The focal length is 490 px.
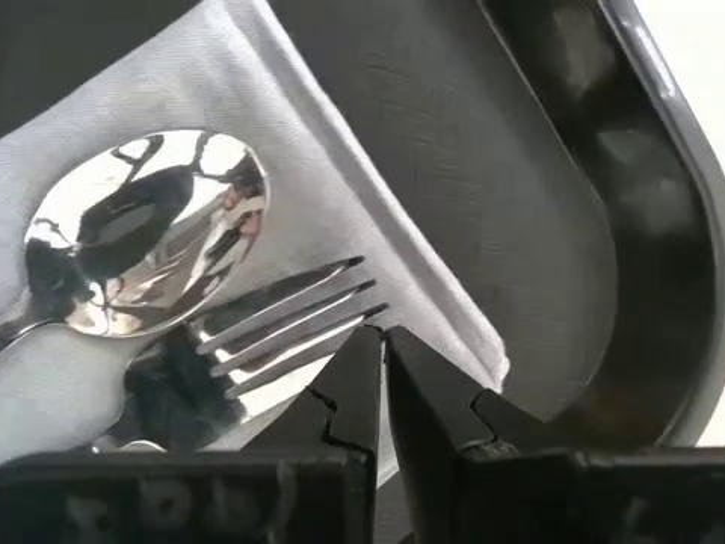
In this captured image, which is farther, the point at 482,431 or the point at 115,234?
the point at 115,234

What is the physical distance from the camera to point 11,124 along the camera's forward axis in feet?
0.353

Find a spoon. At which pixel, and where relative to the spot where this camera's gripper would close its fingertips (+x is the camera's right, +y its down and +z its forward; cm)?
[154, 198], offset (-5.2, -3.4, -0.3)

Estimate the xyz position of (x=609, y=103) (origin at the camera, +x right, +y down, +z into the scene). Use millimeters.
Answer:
(66, -45, 134)

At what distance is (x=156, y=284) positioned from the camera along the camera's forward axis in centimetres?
10.8

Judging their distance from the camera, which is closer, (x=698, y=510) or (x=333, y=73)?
(x=698, y=510)

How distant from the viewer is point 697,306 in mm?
136

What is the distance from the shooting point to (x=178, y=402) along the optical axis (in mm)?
112

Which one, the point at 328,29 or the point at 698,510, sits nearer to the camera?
the point at 698,510

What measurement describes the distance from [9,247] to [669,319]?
0.167 meters

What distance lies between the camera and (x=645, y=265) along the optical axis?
142 millimetres

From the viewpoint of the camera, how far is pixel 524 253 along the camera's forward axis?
138 mm

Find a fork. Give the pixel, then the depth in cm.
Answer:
(281, 324), 11.8 cm

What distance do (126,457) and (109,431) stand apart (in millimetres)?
84

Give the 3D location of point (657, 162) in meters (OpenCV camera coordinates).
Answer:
(0.079, -0.029, 0.134)

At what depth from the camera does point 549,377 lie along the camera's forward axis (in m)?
0.141

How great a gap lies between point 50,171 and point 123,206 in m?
0.017

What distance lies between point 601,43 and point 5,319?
6.21 inches

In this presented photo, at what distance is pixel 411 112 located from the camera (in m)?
0.130
